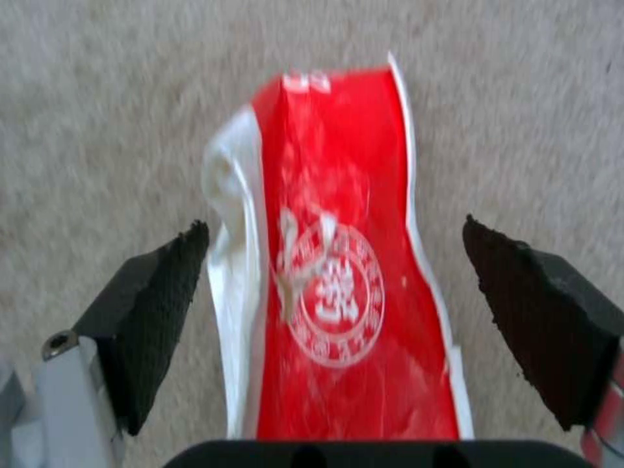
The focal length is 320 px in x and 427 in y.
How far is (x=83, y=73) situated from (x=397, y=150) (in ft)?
0.566

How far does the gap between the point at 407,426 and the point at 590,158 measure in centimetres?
13.8

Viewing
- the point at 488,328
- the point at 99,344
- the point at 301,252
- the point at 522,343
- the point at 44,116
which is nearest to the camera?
the point at 99,344

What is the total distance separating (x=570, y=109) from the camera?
0.529 ft

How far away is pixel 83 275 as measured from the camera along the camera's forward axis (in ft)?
0.497

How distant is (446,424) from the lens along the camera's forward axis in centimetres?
11.3

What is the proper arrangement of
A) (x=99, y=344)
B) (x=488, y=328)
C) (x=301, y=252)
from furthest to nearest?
(x=488, y=328), (x=301, y=252), (x=99, y=344)

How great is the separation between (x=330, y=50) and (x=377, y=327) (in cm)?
11.7

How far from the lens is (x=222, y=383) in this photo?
0.457ft

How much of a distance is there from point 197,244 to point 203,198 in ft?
0.153

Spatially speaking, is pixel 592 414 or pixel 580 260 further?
pixel 580 260

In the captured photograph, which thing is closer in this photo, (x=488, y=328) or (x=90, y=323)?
(x=90, y=323)

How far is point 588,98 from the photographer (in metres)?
0.162

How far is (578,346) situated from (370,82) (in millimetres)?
99

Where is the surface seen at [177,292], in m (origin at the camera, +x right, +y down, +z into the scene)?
(-0.042, 0.014, 0.098)

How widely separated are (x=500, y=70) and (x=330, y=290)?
13.4 centimetres

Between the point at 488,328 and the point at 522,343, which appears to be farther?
the point at 488,328

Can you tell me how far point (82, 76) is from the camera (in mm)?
174

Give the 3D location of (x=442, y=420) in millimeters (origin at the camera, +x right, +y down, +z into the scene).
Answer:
(47, 51, 113)

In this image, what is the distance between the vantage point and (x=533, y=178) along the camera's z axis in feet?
0.506

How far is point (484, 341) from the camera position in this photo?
14.0cm

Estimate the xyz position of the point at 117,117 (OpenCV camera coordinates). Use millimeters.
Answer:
(-104, -46, 168)

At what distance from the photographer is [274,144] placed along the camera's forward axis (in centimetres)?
12.0
